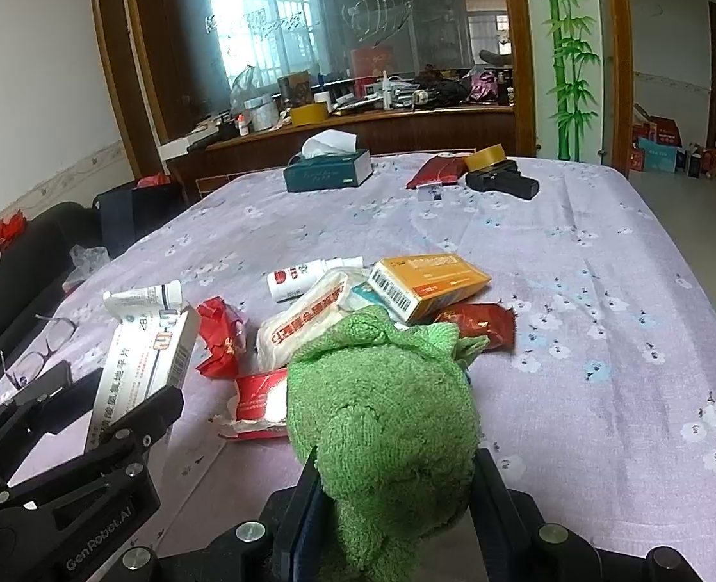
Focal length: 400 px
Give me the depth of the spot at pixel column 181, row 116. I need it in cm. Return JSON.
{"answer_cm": 131.8}
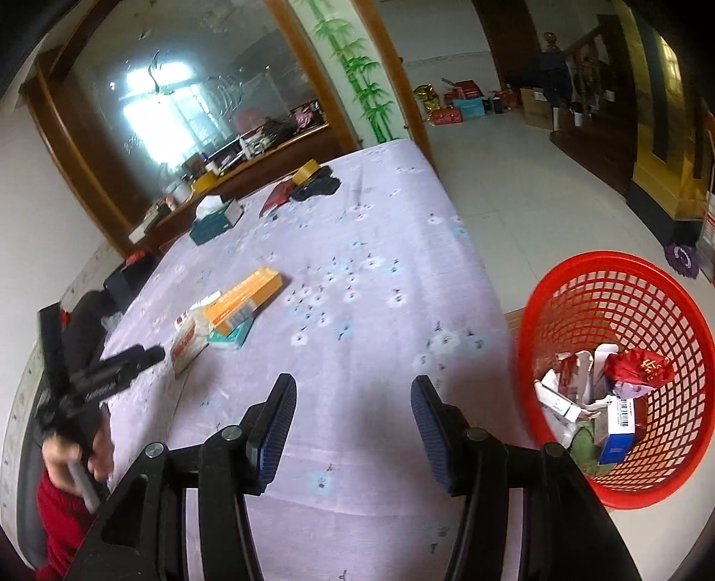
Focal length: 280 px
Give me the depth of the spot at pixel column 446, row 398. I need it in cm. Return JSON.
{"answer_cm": 17.8}
